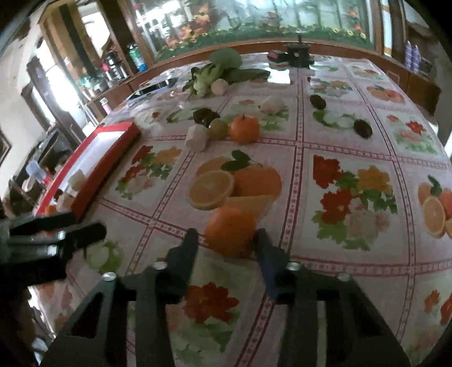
Query: The orange at <229, 229>: how wide (inches)? Answer in JSON.
Result: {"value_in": 1.3}
Query: Which is the more distant of the white chunk at <197, 134> and the orange at <229, 229>? Answer in JSON.
Result: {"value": "white chunk"}
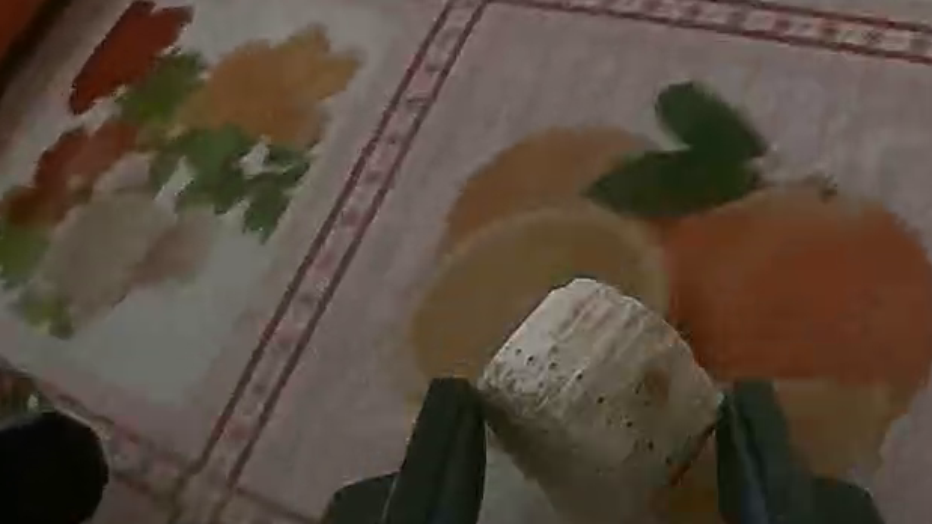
Query: The pale fruit chunk at <600, 396>: how wide (inches)? Answer in JSON.
Result: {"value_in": 1.1}
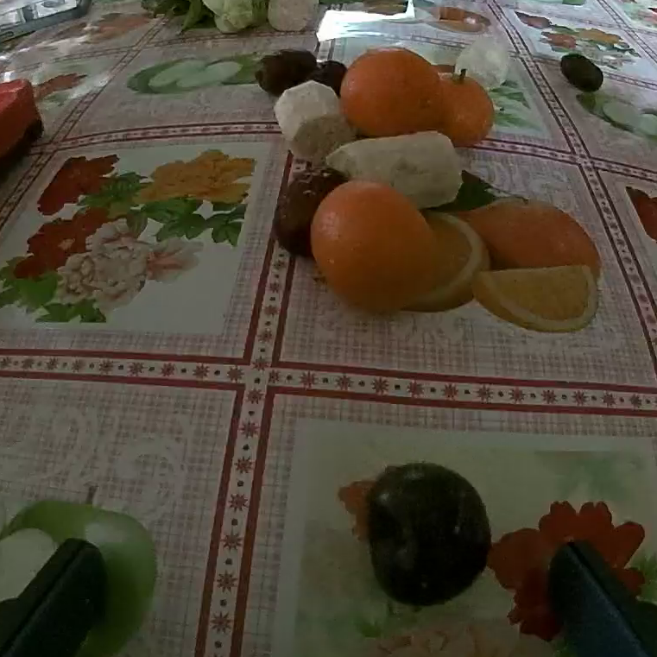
Query: The dark round fruit at <427, 522>: how wide (inches)? Answer in JSON.
Result: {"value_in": 0.9}
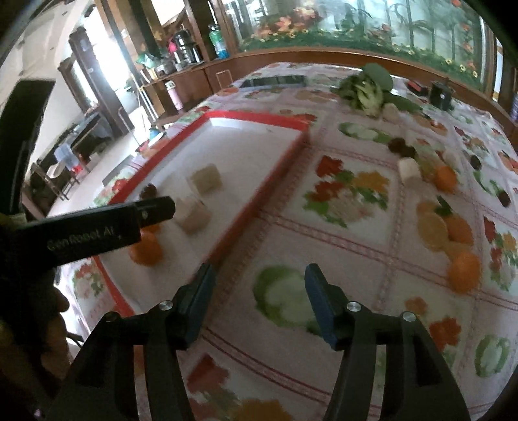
Query: The pale cut block at <206, 178>: how wide (inches)? Answer in JSON.
Result: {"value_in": 1.2}
